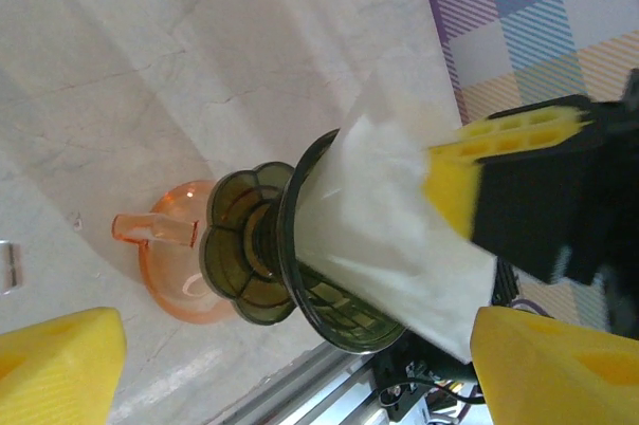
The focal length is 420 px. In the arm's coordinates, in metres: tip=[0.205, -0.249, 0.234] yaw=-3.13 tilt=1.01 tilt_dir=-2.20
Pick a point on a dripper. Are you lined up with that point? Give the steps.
Dripper: at (279, 245)
Going straight down, the gripper lands at: (44, 311)
Gap right in the image ≈ 0.044 m
Gap up in the image ≈ 0.027 m
Image right, in the arm's axes = (cos(yaw), sin(yaw)) = (cos(-3.13), sin(-3.13)) = (-1.000, -0.012)
Image up, in the arm's axes = (-sin(yaw), cos(yaw)) = (0.012, -1.000)
Move = gap right × image right + gap up × image up = 0.044 × (-1.000, -0.012) + 0.027 × (0.012, -1.000) = (-0.044, -0.028) m
New position = tip + move = (0.205, -0.249) + (-0.044, -0.028) = (0.161, -0.277) m
Length of the move = √((-0.044)² + (-0.028)²) = 0.052 m
Lined up (within 0.02 m)? 0.052 ≥ 0.02, so no
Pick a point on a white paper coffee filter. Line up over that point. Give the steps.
White paper coffee filter: at (385, 224)
Going straight down, the gripper lands at: (44, 311)
Gap right in the image ≈ 0.073 m
Gap up in the image ≈ 0.035 m
Image right, in the arm's axes = (cos(yaw), sin(yaw)) = (cos(-3.13), sin(-3.13)) = (-1.000, -0.012)
Image up, in the arm's axes = (-sin(yaw), cos(yaw)) = (0.012, -1.000)
Move = gap right × image right + gap up × image up = 0.073 × (-1.000, -0.012) + 0.035 × (0.012, -1.000) = (-0.073, -0.036) m
New position = tip + move = (0.205, -0.249) + (-0.073, -0.036) = (0.132, -0.285) m
Length of the move = √((-0.073)² + (-0.036)²) = 0.081 m
Lined up to begin with (within 0.02 m)? 0.081 ≥ 0.02, so no
